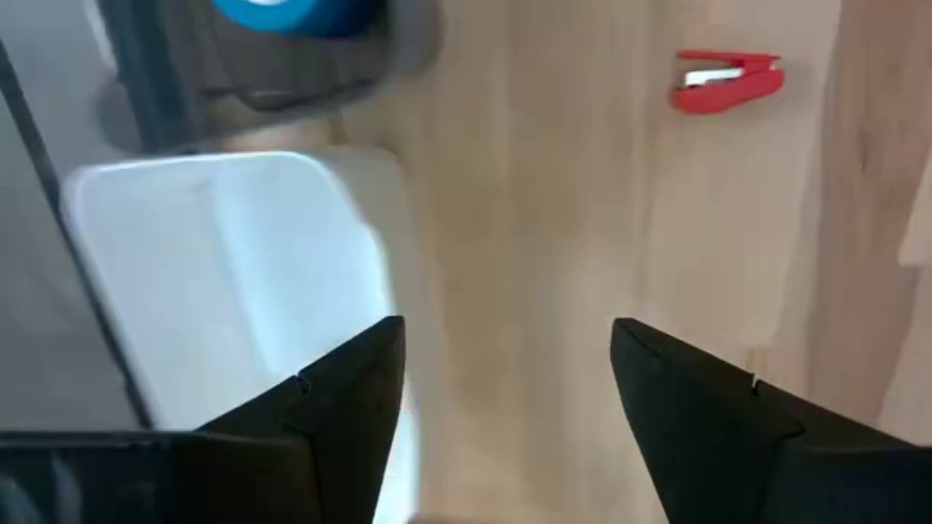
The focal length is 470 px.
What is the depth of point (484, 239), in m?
0.259
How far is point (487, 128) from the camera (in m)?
0.235
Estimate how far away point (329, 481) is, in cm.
6.5
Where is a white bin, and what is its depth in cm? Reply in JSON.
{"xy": [251, 252], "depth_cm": 29.1}
